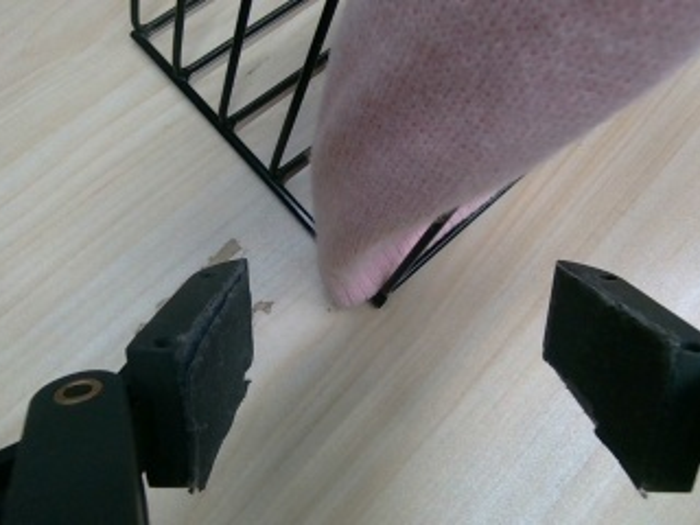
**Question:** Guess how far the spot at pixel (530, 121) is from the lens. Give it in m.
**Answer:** 0.073 m

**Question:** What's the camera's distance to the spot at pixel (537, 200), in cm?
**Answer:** 19.4 cm

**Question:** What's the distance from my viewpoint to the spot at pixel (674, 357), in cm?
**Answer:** 6.8 cm

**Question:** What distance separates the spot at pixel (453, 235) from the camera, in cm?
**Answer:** 18.7 cm

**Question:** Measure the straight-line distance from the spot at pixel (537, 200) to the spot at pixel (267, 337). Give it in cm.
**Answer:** 12.1 cm

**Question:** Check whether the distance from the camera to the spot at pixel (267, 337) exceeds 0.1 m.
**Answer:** yes

